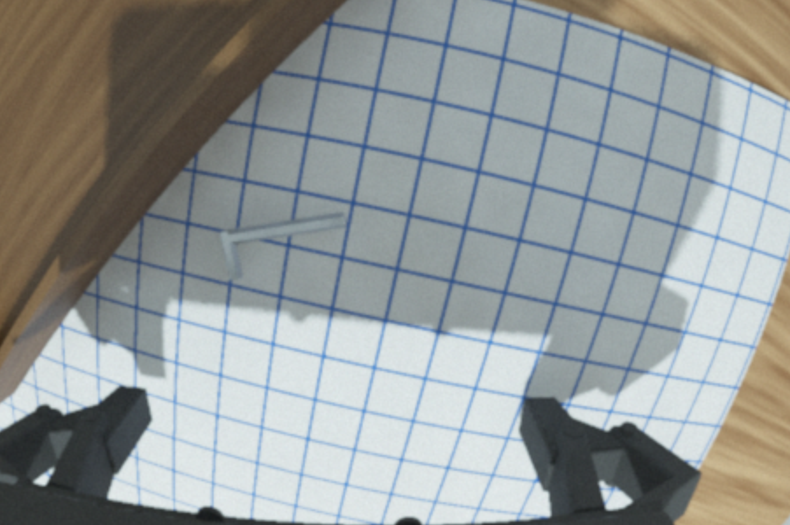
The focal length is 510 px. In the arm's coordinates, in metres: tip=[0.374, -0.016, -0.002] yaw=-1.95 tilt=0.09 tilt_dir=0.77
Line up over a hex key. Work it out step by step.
Hex key: pixel (274, 231)
Going straight down, the gripper lands at: (335, 401)
Gap right in the image ~ -0.015 m
Gap up in the image ~ 0.048 m
Image right, in the arm's axes = (cos(yaw), sin(yaw)) = (cos(-1.95), sin(-1.95)) = (-0.370, -0.929)
Image up, in the arm's axes = (-sin(yaw), cos(yaw)) = (0.929, -0.370)
Move = gap right * image right + gap up * image up = -0.015 * (-0.370, -0.929) + 0.048 * (0.929, -0.370) = (0.050, -0.004) m
New position = tip + move = (0.374, -0.016) + (0.050, -0.004) = (0.424, -0.020) m
Length of the move = sqrt(0.050**2 + (-0.004)**2) = 0.050 m
Lined up to begin with (within 0.02 m)? 0.050 >= 0.02, so no
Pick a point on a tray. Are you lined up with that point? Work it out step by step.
Tray: pixel (77, 58)
Going straight down, the gripper lands at: (335, 401)
Gap right in the image ~ -0.072 m
Gap up in the image ~ 0.095 m
Image right, in the arm's axes = (cos(yaw), sin(yaw)) = (cos(-1.95), sin(-1.95)) = (-0.370, -0.929)
Image up, in the arm's axes = (-sin(yaw), cos(yaw)) = (0.929, -0.370)
Move = gap right * image right + gap up * image up = -0.072 * (-0.370, -0.929) + 0.095 * (0.929, -0.370) = (0.115, 0.032) m
New position = tip + move = (0.374, -0.016) + (0.115, 0.032) = (0.489, 0.016) m
Length of the move = sqrt(0.115**2 + 0.032**2) = 0.119 m
Lined up (within 0.02 m)? 0.119 >= 0.02, so no
